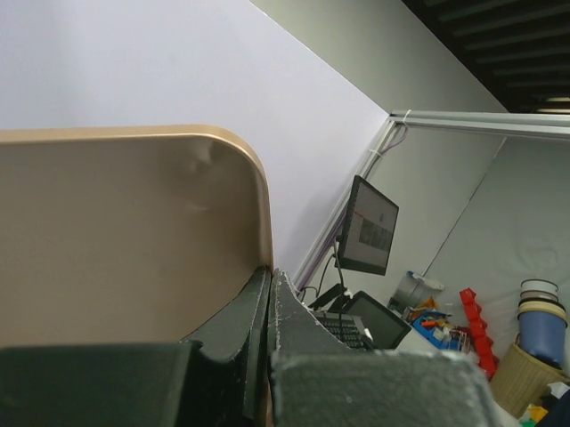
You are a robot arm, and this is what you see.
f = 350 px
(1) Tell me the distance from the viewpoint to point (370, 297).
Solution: 224.3 centimetres.
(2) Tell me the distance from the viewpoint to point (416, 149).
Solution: 290.2 centimetres.
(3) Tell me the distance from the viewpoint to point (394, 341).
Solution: 229.2 centimetres.
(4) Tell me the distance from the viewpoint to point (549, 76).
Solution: 253.2 centimetres.
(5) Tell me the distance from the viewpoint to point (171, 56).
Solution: 67.1 centimetres.
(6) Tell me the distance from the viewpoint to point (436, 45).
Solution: 262.5 centimetres.
